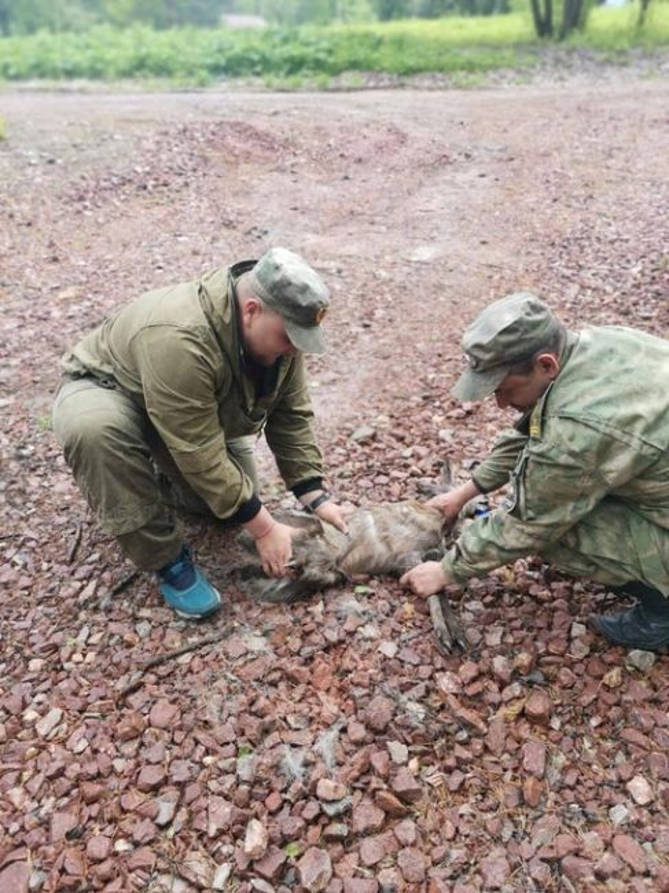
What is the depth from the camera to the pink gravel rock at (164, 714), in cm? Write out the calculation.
Edges: (149, 714), (179, 714)
True size parallel to the image plane ≈ 12.5 cm
Size in the image = 179 - 149 = 30 px
Focal length ≈ 690 px
Distance = focal length × true size / size in the image = 690 × 12.5 / 30 = 287.5 cm
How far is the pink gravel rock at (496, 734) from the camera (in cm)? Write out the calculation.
Edges: (500, 717), (495, 755)
True size parallel to the image plane ≈ 14.8 cm
Size in the image = √((500 - 495)² + (755 - 717)²) = 38 px
Distance = focal length × true size / size in the image = 690 × 14.8 / 38 = 268.7 cm
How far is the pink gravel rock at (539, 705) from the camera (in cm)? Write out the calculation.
Edges: (538, 690), (538, 724)
True size parallel to the image plane ≈ 13.4 cm
Size in the image = 724 - 690 = 34 px
Distance = focal length × true size / size in the image = 690 × 13.4 / 34 = 271.9 cm
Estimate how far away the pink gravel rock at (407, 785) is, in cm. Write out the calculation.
Edges: (396, 771), (416, 800)
True size parallel to the image plane ≈ 12.8 cm
Size in the image = √((416 - 396)² + (800 - 771)²) = 35 px
Distance = focal length × true size / size in the image = 690 × 12.8 / 35 = 252.3 cm
